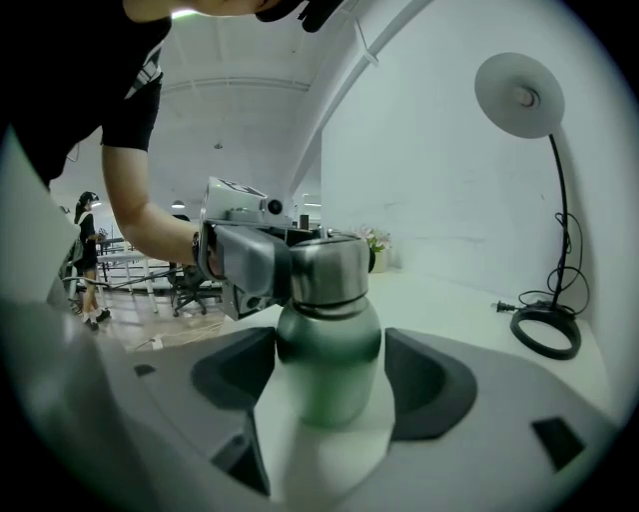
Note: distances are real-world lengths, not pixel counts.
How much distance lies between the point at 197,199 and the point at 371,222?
607.7cm

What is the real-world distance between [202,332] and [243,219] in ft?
7.455

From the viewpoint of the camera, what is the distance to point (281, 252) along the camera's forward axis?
0.199 feet

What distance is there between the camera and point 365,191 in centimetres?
81.5

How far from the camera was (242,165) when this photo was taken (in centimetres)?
353.9

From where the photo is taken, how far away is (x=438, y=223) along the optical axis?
43.0 cm

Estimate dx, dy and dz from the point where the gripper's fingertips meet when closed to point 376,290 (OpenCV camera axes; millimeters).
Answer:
(144, 44, 269)

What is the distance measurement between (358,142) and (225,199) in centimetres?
103.0

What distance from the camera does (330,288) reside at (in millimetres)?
66

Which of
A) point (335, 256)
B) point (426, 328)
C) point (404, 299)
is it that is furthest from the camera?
point (404, 299)

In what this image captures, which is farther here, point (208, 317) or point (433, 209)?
point (208, 317)

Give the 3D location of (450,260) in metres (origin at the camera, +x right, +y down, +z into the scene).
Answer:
(0.398, 0.022, 0.393)

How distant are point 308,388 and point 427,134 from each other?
73.9cm

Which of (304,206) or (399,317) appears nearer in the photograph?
(399,317)

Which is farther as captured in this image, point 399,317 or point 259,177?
point 259,177

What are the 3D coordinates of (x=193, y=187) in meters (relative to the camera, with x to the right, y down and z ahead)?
(-4.164, -2.093, 3.642)

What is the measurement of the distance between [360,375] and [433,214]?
55.6 centimetres

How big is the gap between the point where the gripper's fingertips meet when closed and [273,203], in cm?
13.5

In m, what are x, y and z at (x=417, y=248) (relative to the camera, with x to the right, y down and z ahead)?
(0.353, -0.019, 0.516)

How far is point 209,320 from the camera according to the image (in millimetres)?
1780

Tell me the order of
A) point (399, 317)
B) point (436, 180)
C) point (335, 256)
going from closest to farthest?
point (335, 256) < point (399, 317) < point (436, 180)

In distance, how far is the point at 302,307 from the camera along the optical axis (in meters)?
0.071

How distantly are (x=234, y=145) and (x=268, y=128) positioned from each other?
108.2 centimetres

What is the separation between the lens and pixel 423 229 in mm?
488

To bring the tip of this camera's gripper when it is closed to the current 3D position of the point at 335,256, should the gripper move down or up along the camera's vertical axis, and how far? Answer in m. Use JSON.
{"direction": "up", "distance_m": 0.052}

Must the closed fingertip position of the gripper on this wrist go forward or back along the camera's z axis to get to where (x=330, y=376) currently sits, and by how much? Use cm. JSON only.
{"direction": "back", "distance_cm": 4.0}

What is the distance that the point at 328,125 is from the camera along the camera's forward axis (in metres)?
1.297
